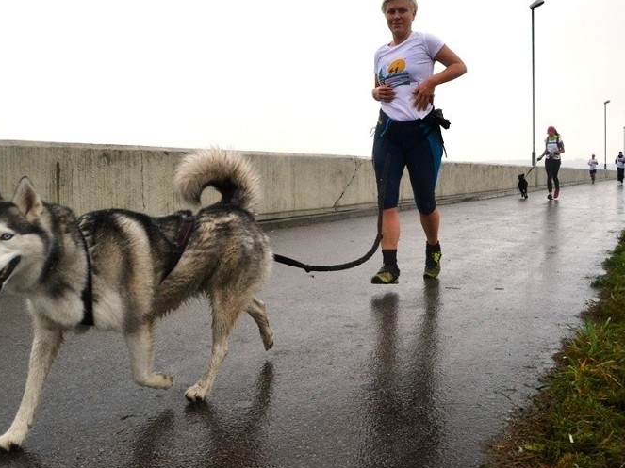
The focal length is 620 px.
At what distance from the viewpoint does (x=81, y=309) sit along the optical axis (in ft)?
8.62

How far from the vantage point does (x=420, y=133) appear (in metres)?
5.83

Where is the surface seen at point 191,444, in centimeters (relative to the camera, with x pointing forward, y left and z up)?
(256, 50, -87)

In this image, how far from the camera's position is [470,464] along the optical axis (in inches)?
92.1

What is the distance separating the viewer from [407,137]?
5860 mm

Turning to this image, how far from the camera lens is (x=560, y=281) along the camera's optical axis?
19.3 feet

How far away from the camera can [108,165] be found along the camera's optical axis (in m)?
8.07

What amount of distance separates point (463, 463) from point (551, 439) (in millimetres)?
414

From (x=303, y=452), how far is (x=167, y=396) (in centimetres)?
95

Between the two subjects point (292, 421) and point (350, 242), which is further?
point (350, 242)

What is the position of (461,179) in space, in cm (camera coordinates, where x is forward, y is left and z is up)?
(2195, -527, 193)

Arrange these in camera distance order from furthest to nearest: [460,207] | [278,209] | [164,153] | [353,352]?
[460,207] → [278,209] → [164,153] → [353,352]

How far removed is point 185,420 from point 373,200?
12.4 meters

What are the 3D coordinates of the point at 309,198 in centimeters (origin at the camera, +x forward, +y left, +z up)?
(1233, 6, 71)

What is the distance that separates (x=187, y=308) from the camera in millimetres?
4941

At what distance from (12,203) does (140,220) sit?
62 cm

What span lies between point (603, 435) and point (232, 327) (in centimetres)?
179

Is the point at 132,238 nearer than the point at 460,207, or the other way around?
the point at 132,238

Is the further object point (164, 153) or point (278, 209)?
point (278, 209)

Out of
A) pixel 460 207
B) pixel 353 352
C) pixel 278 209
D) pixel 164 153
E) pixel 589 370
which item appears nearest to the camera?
pixel 589 370

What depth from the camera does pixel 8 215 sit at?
250 cm

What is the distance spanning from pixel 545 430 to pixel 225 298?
5.37ft

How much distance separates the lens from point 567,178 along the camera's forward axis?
43116 millimetres
